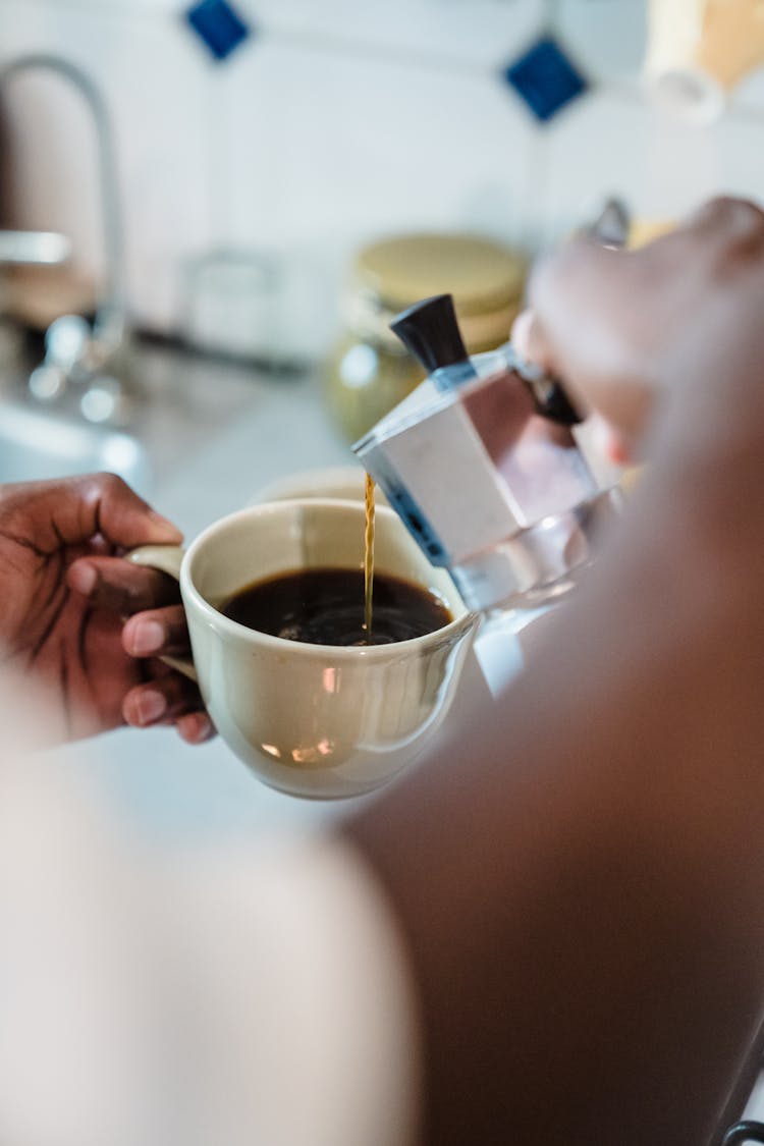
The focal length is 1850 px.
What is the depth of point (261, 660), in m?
0.556
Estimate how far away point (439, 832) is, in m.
0.574
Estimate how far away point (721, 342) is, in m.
0.491
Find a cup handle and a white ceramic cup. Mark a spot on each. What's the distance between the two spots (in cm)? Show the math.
Cup handle: at (172, 568), depth ≈ 62.9 cm
White ceramic cup: at (303, 680), depth ≈ 55.5 cm
Gap in the image plane ≈ 5.8 cm
Depth gap = 62.9 - 55.5 = 7.4 cm
Distance = √(gap in the image plane² + depth gap²) = √(5.8² + 7.4²) = 9.4 cm
